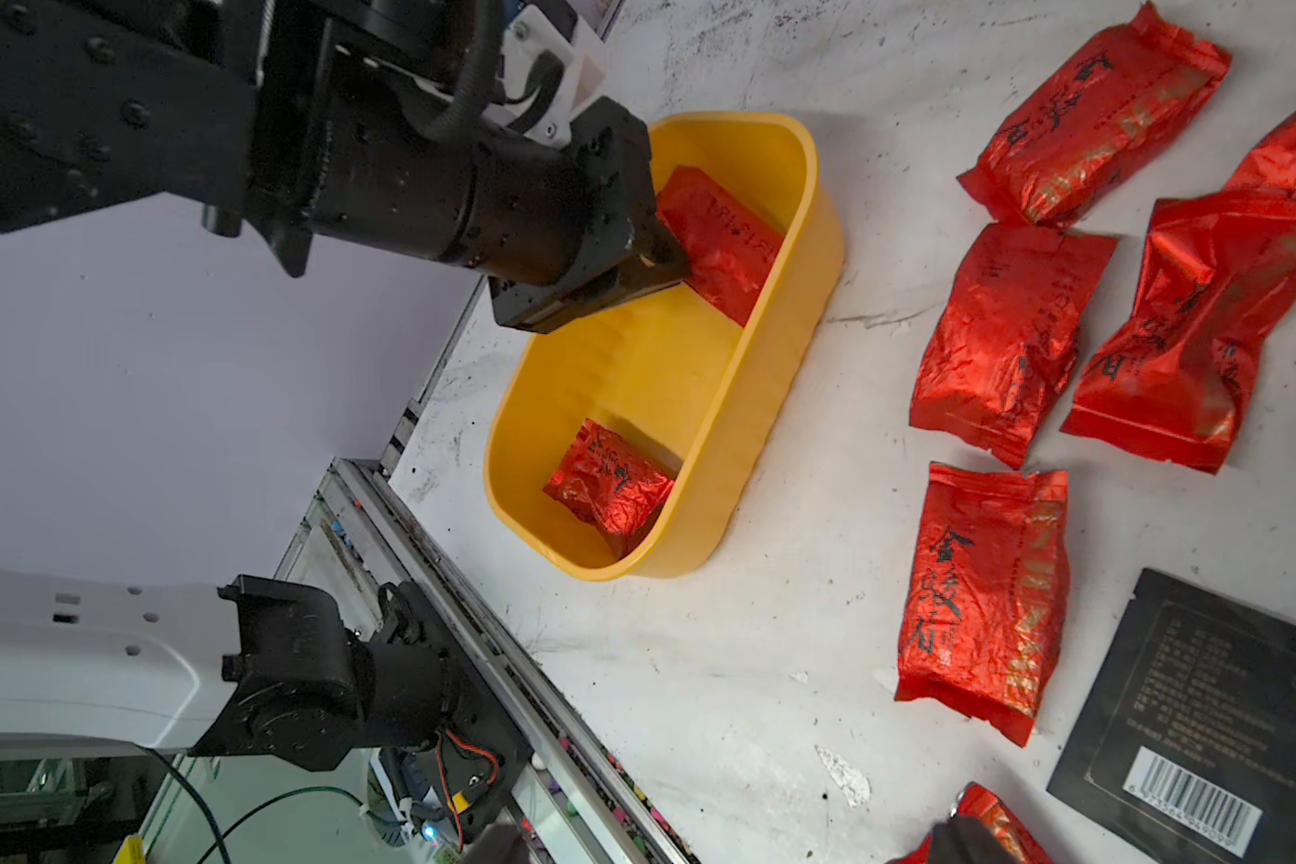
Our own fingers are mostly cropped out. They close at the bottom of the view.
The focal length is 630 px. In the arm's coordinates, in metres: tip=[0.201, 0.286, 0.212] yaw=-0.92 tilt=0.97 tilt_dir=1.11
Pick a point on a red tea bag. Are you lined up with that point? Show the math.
Red tea bag: at (981, 631)
Spot straight below the gripper: (999, 795)
Offset right in the picture ≈ 0.006 m (measured parallel to the ground, though from here the point appears left of the landing spot)
Offset up in the picture ≈ 0.056 m
Picture right, in the arm's axes = (cos(yaw), sin(yaw)) = (cos(-0.92), sin(-0.92)) = (0.606, -0.796)
Picture up, in the arm's axes = (-sin(yaw), cos(yaw)) = (0.796, 0.606)
Move = offset right × picture right + offset up × picture up = 0.006 × (0.606, -0.796) + 0.056 × (0.796, 0.606) = (0.048, 0.029) m
New position = tip + move = (0.201, 0.286) + (0.048, 0.029) = (0.249, 0.315) m
Length of the move = √(0.048² + 0.029²) = 0.056 m
Lined up (within 0.02 m)? 0.056 ≥ 0.02, so no
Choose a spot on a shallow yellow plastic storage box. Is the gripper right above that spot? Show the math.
Shallow yellow plastic storage box: at (683, 379)
Spot straight below the gripper: (999, 795)
Offset right in the picture ≈ -0.155 m
Offset up in the picture ≈ 0.220 m
Picture right, in the arm's axes = (cos(yaw), sin(yaw)) = (cos(-0.92), sin(-0.92)) = (0.606, -0.796)
Picture up, in the arm's axes = (-sin(yaw), cos(yaw)) = (0.796, 0.606)
Move = offset right × picture right + offset up × picture up = -0.155 × (0.606, -0.796) + 0.220 × (0.796, 0.606) = (0.081, 0.257) m
New position = tip + move = (0.201, 0.286) + (0.081, 0.257) = (0.282, 0.543) m
Length of the move = √(0.081² + 0.257²) = 0.269 m
Lined up (within 0.02 m)? 0.269 ≥ 0.02, so no
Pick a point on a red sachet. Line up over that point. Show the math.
Red sachet: at (1111, 108)
Spot straight below the gripper: (999, 795)
Offset right in the picture ≈ 0.088 m
Offset up in the picture ≈ 0.254 m
Picture right, in the arm's axes = (cos(yaw), sin(yaw)) = (cos(-0.92), sin(-0.92)) = (0.606, -0.796)
Picture up, in the arm's axes = (-sin(yaw), cos(yaw)) = (0.796, 0.606)
Move = offset right × picture right + offset up × picture up = 0.088 × (0.606, -0.796) + 0.254 × (0.796, 0.606) = (0.256, 0.084) m
New position = tip + move = (0.201, 0.286) + (0.256, 0.084) = (0.457, 0.370) m
Length of the move = √(0.256² + 0.084²) = 0.269 m
Lined up to begin with (within 0.02 m)? 0.269 ≥ 0.02, so no
